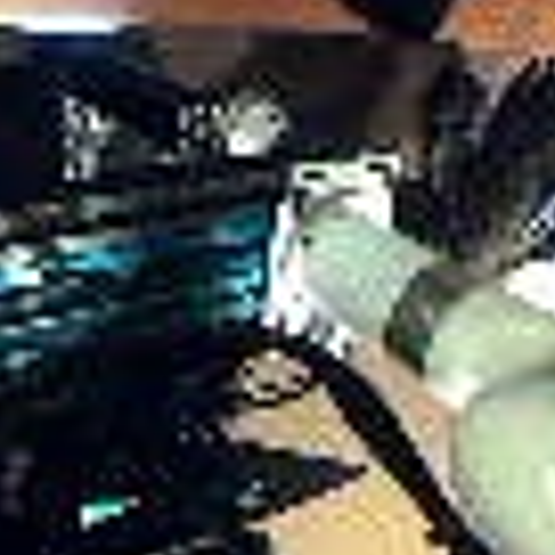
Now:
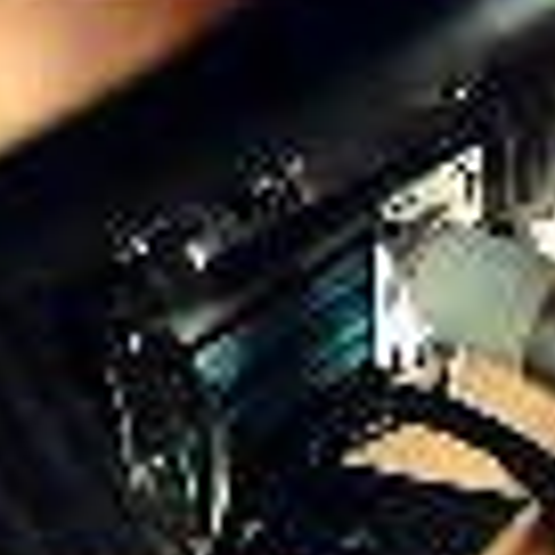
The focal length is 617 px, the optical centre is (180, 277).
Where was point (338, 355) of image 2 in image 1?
[225, 301]
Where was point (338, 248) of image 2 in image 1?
[238, 195]
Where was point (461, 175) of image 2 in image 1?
[378, 173]
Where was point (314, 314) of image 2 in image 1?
[202, 248]
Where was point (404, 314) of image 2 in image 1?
[294, 279]
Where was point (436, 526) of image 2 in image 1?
[272, 475]
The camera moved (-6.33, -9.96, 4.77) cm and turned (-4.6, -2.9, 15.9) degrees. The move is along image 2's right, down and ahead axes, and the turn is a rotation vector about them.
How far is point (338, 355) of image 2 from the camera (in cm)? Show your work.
Match in image 1: (225, 301)
Lens distortion: small
With the camera's turn undone = (225, 301) rotated by (4.6, 2.9, -15.9) degrees = (254, 234)
Shift in y = 234 - 355 = -121 px
Pixels from centre = 234 - 277 = -43 px
Depth = (focal length · move down - pixels from centre · move ahead) / shift = (617 · (-9.96) - (-43) · 4.77) / (-121) = (-6145.32 - (-205.11)) / (-121) = -5940.21 / (-121) = 49.1 cm
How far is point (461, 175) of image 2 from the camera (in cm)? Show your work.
Match in image 1: (378, 173)
Lens distortion: too large to triangulate
Depth by eye ≈ 47.9 cm
